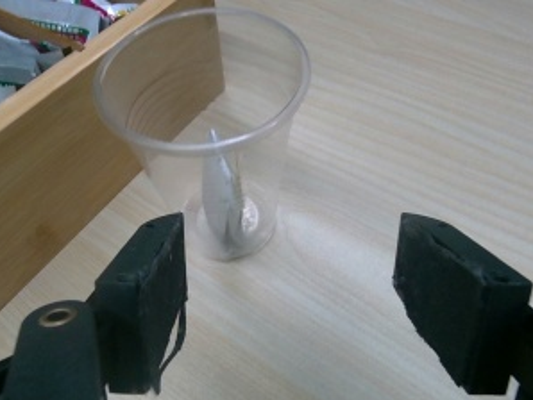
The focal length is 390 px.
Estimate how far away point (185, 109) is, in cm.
18.1
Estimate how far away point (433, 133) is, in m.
0.24
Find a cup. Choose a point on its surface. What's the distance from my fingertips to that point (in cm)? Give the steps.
Where the fingertips would meet: at (287, 236), depth ≈ 11.2 cm
Cup: at (203, 77), depth ≈ 17.0 cm
Ahead = object depth − fingertip depth = 17.0 − 11.2 = 5.8 cm
Right of the fingertips ≈ -3.2 cm
Down from the fingertips ≈ -6.6 cm
Total distance = √(ahead² + right² + down²) = √(5.8² + (-3.2)² + (-6.6)²) = 9.4 cm
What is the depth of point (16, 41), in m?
0.17
